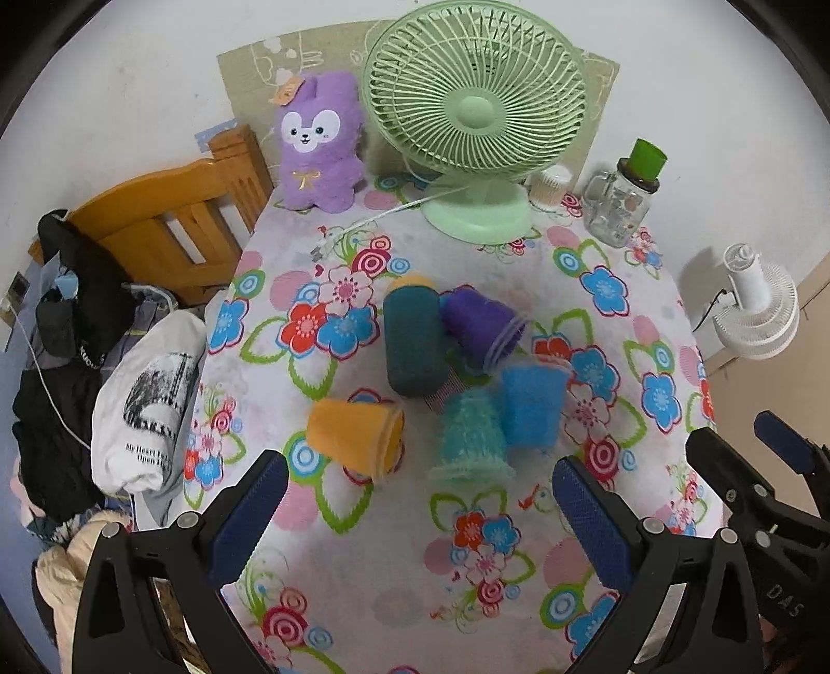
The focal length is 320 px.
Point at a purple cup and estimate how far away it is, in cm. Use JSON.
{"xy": [485, 326], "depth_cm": 29.4}
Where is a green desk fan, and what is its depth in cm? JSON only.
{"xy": [476, 89], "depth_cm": 19.1}
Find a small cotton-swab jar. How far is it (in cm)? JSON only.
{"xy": [551, 183], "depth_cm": 41.2}
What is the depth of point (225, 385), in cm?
33.3
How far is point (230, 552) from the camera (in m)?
0.065
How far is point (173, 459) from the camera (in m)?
0.394
